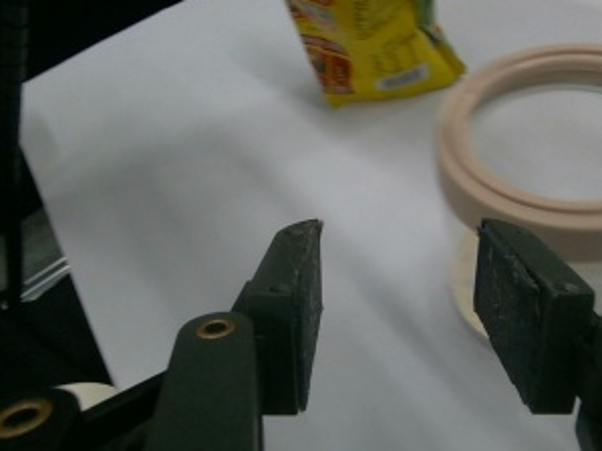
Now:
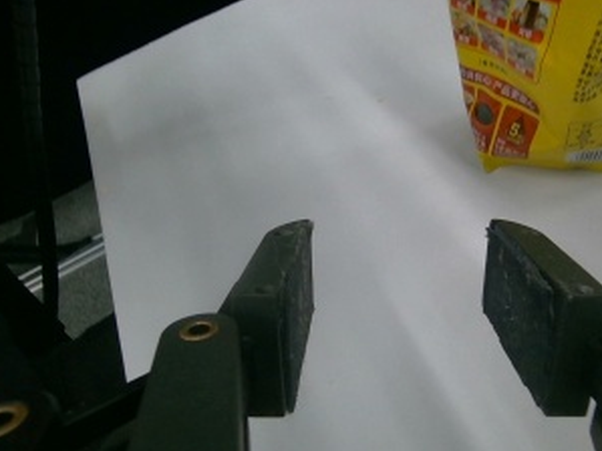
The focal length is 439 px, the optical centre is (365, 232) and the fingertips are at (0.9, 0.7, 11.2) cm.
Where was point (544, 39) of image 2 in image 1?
[333, 3]
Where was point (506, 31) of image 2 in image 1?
[312, 1]
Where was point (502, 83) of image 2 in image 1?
[323, 40]
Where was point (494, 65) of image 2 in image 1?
[315, 28]
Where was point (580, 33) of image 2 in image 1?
out of view
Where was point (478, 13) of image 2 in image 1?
out of view
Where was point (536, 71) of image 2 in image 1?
[335, 25]
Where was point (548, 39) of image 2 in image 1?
[336, 2]
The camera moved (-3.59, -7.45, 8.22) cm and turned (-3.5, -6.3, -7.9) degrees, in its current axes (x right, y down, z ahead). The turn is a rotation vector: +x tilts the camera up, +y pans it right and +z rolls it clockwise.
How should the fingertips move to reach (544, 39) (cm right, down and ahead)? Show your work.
Same point in image 1: (333, 3)
Lens distortion: small
With the camera's turn undone = (333, 3) rotated by (3.5, 6.3, 7.9) degrees = (416, -32)
Disparity in x = 416 - 544 = -128 px
Pixels from centre = 416 - 365 = 51 px
Depth = (focal length * move right - pixels from centre * move ahead) / disparity = (439 * (-3.59) - 51 * 8.22) / (-128) = (-1576.01 - 419.22) / (-128) = -1995.23 / (-128) = 15.6 cm
Right of the camera = (x - centre x) * depth / focal length = (544 - 365) * 15.6 / 439 = 6.4 cm
Down from the camera = (y - centre y) * depth / focal length = (39 - 232) * 15.6 / 439 = -6.9 cm
Offset = (right, down, depth) - fingertips = (6.4, -6.9, 15.6) - (0.9, 0.7, 11.2) = (5.5, -7.6, 4.4) cm
Between the fingers? no
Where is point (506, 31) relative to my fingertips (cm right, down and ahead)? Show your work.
Same point in image 1: (312, 1)
Lens distortion: small
With the camera's turn undone = (312, 1) rotated by (3.5, 6.3, 7.9) degrees = (394, -35)
Disparity in x = 394 - 506 = -112 px
Pixels from centre = 394 - 365 = 29 px
Depth = (focal length * move right - pixels from centre * move ahead) / disparity = (439 * (-3.59) - 29 * 8.22) / (-112) = (-1576.01 - 238.38) / (-112) = -1814.39 / (-112) = 16.2 cm
Right of the camera = (x - centre x) * depth / focal length = (506 - 365) * 16.2 / 439 = 5.2 cm
Down from the camera = (y - centre y) * depth / focal length = (31 - 232) * 16.2 / 439 = -7.4 cm
Offset = (right, down, depth) - fingertips = (5.2, -7.4, 16.2) - (0.9, 0.7, 11.2) = (4.3, -8.1, 5.0) cm
Between the fingers? no
